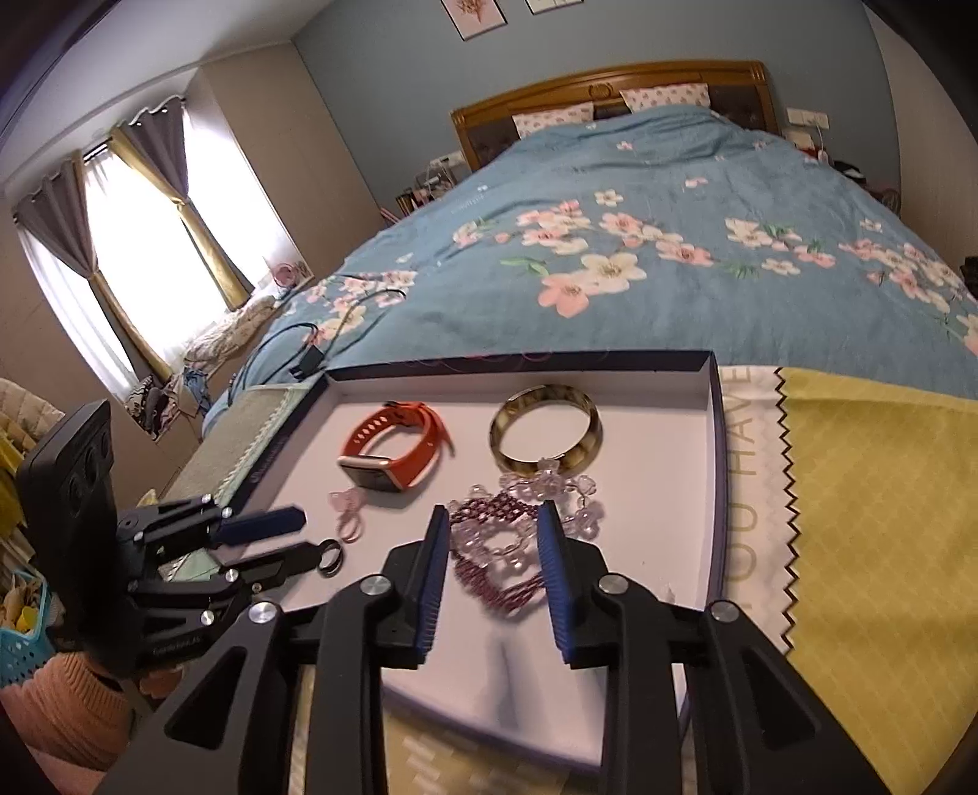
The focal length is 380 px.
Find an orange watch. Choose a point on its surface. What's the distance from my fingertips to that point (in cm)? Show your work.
Where the fingertips would meet: at (494, 527), depth: about 12.9 cm
Orange watch: at (378, 473), depth: about 20.8 cm
Forward = object depth - fingertip depth = 20.8 - 12.9 = 7.9 cm
Right of the fingertips: about -6.6 cm
Down from the fingertips: about -0.8 cm
Total distance = sqrt(forward^2 + right^2 + down^2) = sqrt(7.9^2 + (-6.6)^2 + (-0.8)^2) = 10.3 cm
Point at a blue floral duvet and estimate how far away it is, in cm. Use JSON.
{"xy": [660, 227], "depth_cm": 55.1}
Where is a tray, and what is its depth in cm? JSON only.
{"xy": [494, 677], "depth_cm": 13.0}
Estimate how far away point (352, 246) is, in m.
2.407
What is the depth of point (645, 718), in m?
0.040
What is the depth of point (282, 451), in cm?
27.4
